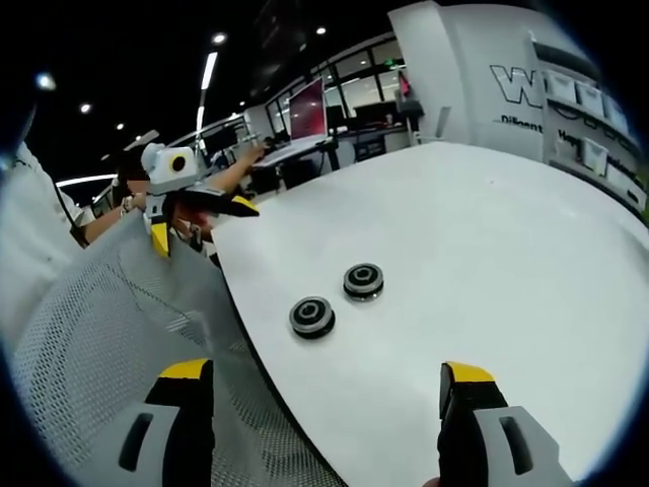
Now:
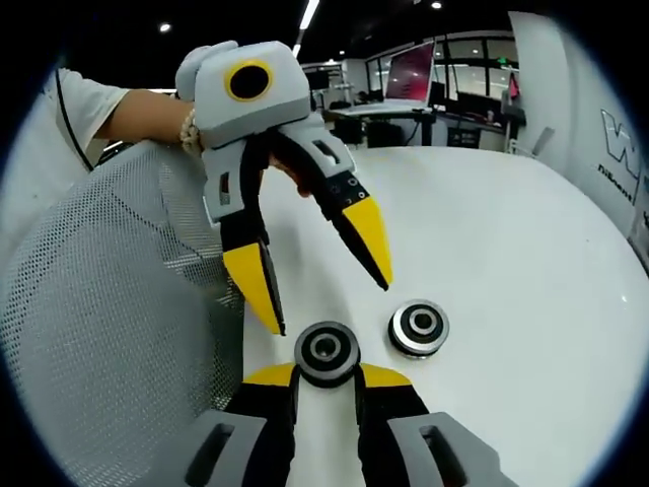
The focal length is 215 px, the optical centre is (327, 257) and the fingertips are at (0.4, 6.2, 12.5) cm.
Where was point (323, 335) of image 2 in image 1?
[306, 304]
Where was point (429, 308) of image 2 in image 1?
[364, 266]
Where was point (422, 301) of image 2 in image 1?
[359, 265]
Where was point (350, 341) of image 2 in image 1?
[323, 303]
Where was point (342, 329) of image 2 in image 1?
[314, 298]
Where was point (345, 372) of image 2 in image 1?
[327, 318]
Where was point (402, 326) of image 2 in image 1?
[350, 281]
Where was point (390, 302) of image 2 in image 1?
[340, 277]
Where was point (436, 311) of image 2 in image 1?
[370, 266]
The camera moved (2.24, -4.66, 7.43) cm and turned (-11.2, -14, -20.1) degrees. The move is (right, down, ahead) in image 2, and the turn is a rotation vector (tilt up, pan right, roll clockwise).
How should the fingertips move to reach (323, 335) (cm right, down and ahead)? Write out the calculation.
Match in image 1: (306, 304)
Lens distortion: small
Without the rotation = (306, 304) rotated by (11.2, 14, 20.1) degrees = (350, 261)
Parallax in y = 261 - 335 = -74 px
Pixels from centre = 261 - 257 = 4 px
Depth = (focal length * move down - pixels from centre * move ahead) / parallax = (215 * (-4.66) - 4 * 7.43) / (-74) = (-1001.9 - 29.72) / (-74) = -1031.62 / (-74) = 13.9 cm
Right of the camera: about -0.2 cm
Down from the camera: about 5.2 cm
From the fingertips = (right, down, depth) - fingertips = (-0.2, 5.2, 13.9) - (0.4, 6.2, 12.5) = (-0.6, -1.0, 1.4) cm
Would closing now pinch that exact spot? maybe
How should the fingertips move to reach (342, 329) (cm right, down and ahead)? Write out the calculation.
Match in image 1: (314, 298)
Lens distortion: small
Without the rotation = (314, 298) rotated by (11.2, 14, 20.1) degrees = (360, 259)
Parallax in y = 259 - 329 = -70 px
Pixels from centre = 259 - 257 = 2 px
Depth = (focal length * move down - pixels from centre * move ahead) / parallax = (215 * (-4.66) - 2 * 7.43) / (-70) = (-1001.9 - 14.86) / (-70) = -1016.76 / (-70) = 14.5 cm
Right of the camera: about 1.0 cm
Down from the camera: about 5.0 cm
From the fingertips = (right, down, depth) - fingertips = (1.0, 5.0, 14.5) - (0.4, 6.2, 12.5) = (0.6, -1.2, 2.0) cm
Would closing now pinch that exact spot? no
